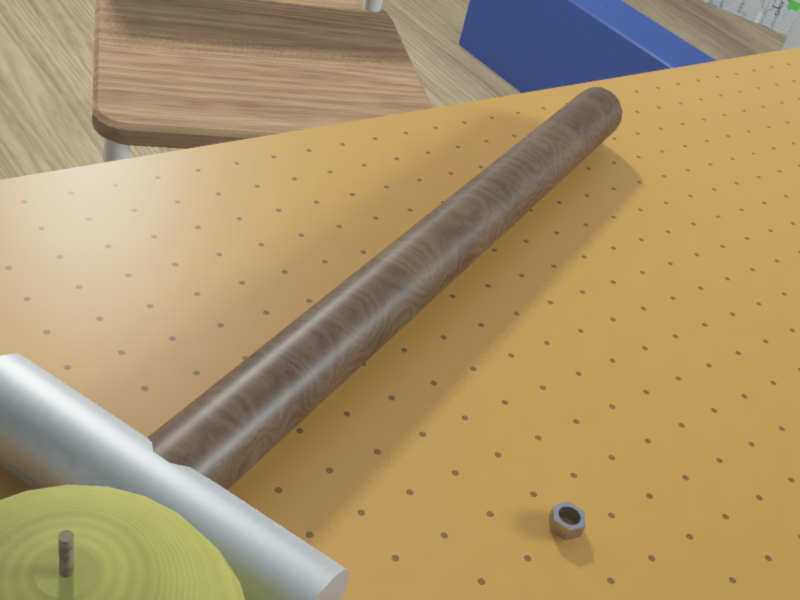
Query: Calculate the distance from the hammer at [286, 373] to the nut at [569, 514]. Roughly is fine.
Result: 9 centimeters
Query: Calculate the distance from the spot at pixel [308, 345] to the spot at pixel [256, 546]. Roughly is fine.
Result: 8 centimeters
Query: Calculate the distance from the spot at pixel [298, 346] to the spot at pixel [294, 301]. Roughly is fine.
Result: 6 centimeters
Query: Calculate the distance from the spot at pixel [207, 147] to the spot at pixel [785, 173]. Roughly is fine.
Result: 29 centimeters
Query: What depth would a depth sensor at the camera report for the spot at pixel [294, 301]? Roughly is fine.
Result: 36 centimeters
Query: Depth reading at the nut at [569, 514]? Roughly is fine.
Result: 30 centimeters
